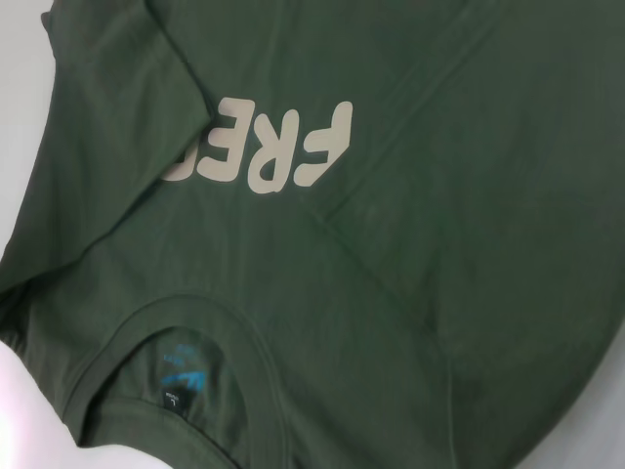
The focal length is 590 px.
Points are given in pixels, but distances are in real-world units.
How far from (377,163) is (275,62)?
106 millimetres

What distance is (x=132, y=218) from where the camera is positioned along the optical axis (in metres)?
0.41

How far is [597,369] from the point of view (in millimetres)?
233

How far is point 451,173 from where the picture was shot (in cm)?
28.1

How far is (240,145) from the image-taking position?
0.37 m

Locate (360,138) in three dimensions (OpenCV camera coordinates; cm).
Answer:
(2.3, -5.2, 31.5)

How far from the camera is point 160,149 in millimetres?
406

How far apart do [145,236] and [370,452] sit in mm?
215

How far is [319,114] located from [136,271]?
16.8 cm

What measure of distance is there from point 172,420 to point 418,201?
0.20 metres

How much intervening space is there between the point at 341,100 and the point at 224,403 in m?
0.18

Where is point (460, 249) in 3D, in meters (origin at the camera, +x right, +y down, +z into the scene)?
(0.065, 0.006, 0.271)

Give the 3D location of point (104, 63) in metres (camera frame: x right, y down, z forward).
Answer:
(-0.165, -0.134, 0.461)

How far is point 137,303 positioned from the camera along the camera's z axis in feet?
1.29

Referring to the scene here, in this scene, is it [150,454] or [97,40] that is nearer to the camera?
[150,454]

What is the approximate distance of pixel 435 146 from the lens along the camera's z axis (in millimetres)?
289

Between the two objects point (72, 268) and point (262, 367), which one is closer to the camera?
point (262, 367)

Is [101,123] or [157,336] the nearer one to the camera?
[157,336]

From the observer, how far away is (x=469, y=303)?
0.868 feet

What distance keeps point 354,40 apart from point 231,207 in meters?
0.12

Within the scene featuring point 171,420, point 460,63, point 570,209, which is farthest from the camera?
point 171,420

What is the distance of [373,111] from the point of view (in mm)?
314

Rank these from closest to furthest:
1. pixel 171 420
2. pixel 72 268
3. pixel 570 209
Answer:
pixel 570 209, pixel 171 420, pixel 72 268
